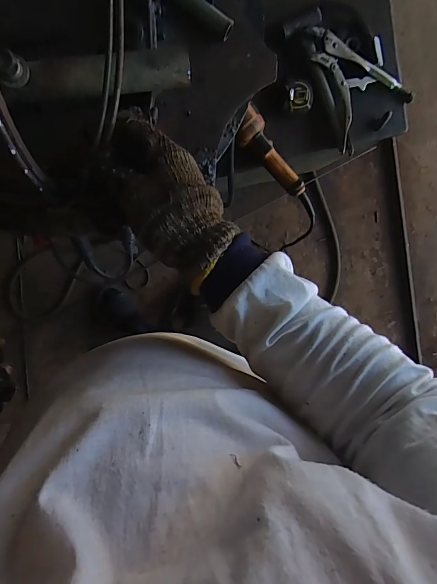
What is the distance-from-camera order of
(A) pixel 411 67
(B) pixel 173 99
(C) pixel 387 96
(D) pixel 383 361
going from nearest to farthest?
(D) pixel 383 361 < (B) pixel 173 99 < (C) pixel 387 96 < (A) pixel 411 67

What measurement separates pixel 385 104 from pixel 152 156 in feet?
1.90

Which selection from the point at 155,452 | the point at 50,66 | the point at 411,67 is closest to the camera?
the point at 155,452

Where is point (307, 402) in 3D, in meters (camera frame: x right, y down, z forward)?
(0.070, 0.087, 0.290)

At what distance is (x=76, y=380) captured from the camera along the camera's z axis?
283 mm

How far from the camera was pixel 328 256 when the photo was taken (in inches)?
49.51

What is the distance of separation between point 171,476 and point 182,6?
397mm

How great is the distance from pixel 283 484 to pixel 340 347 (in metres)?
0.12

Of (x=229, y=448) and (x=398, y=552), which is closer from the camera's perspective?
(x=398, y=552)

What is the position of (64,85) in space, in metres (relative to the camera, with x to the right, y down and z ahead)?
(-0.136, -0.182, 0.319)

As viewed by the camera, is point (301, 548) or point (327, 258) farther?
point (327, 258)

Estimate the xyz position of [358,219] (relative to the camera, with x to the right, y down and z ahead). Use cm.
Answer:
(48.8, -25.3, 127.1)

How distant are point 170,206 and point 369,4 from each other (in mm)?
659

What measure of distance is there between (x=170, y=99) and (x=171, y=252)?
175 mm

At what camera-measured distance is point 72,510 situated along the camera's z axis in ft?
0.65

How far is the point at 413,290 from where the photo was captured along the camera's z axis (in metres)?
1.28

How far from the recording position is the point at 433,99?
4.032 feet

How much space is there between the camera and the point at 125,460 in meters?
0.22

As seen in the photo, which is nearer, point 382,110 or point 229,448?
point 229,448

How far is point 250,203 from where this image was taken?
1.21m

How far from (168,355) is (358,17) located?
70.8 centimetres

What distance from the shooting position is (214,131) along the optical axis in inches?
14.72

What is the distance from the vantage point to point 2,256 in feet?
3.85
